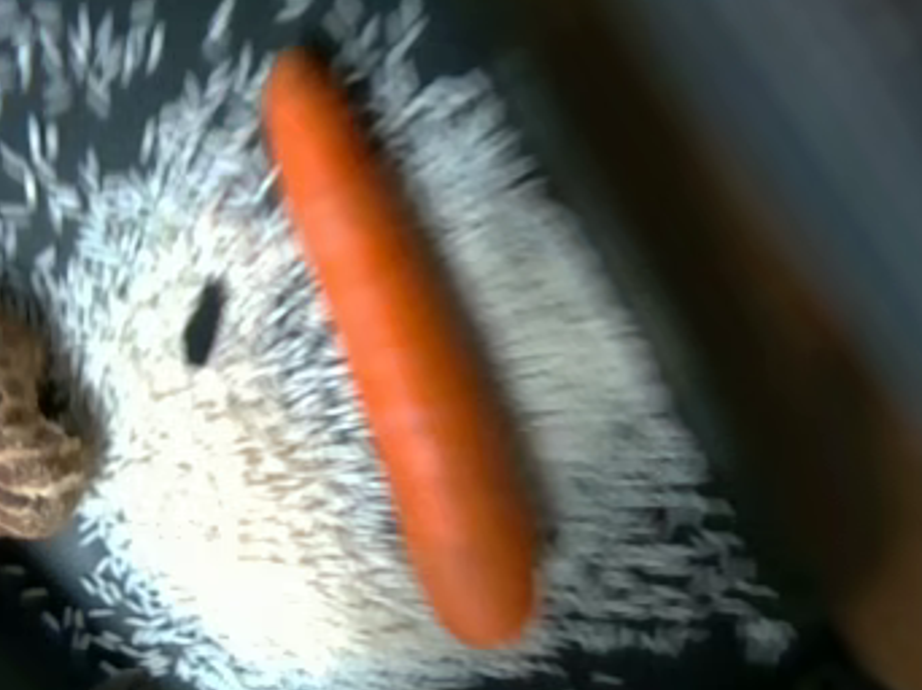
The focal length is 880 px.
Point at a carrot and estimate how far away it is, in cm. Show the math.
Location: (427, 392)
Endpoints: (304, 48), (510, 639)
Size in the image = √((510 - 304)² + (639 - 48)²) = 626 px
Physical size ≈ 14.2 cm
Depth = focal length × physical size / size in the image = 880 × 14.2 / 626 = 20.0 cm
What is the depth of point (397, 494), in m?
0.204
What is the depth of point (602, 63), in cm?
19.6
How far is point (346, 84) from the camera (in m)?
0.190
